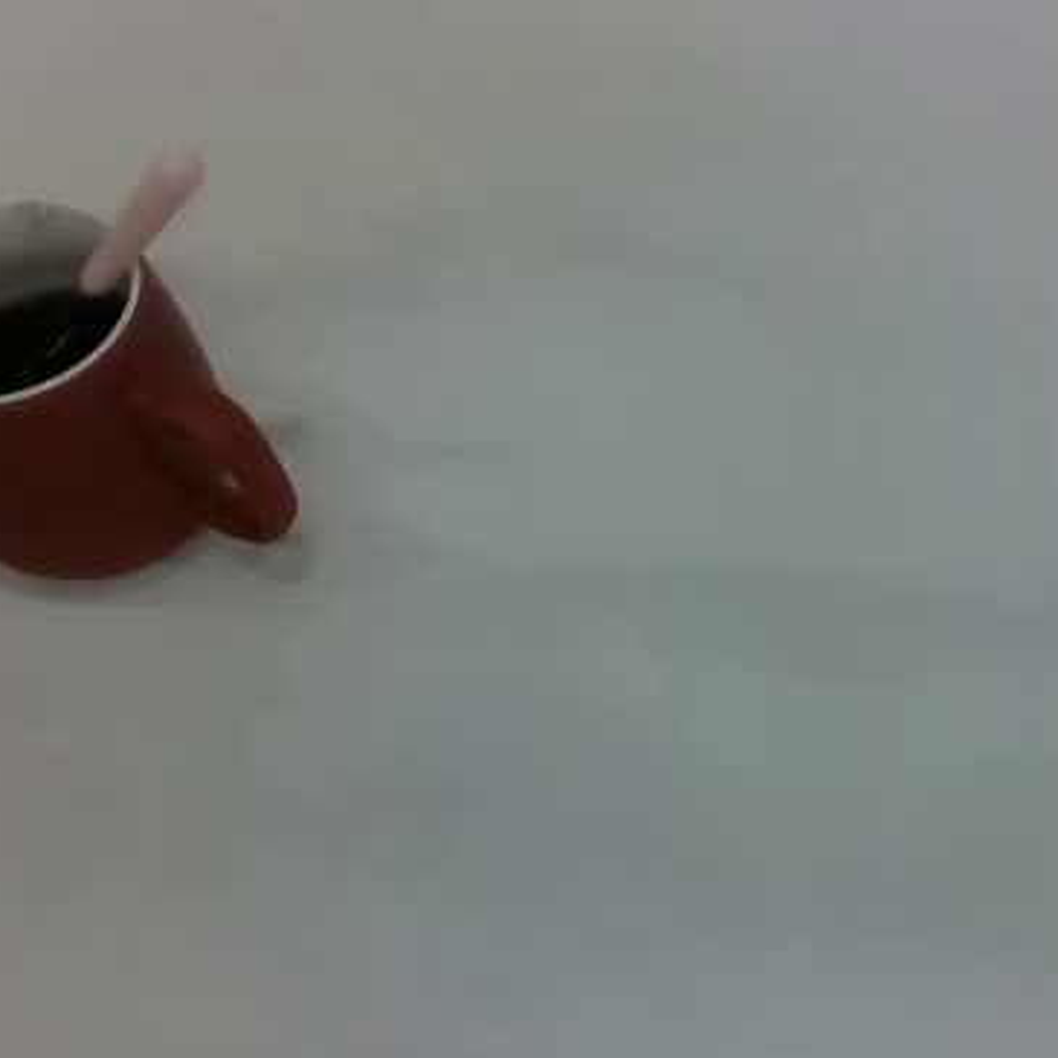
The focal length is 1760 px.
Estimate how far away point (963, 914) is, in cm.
51.6
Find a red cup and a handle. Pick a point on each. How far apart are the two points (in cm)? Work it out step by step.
Red cup: at (82, 476), depth ≈ 54.4 cm
Handle: at (239, 479), depth ≈ 55.5 cm
Offset in the image plane ≈ 4.5 cm
Depth offset = 55.5 − 54.4 = 1.1 cm
Distance = √(offset in the image plane² + depth offset²) = √(4.5² + 1.1²) = 4.6 cm
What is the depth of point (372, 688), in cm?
55.9
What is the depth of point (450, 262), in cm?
65.1
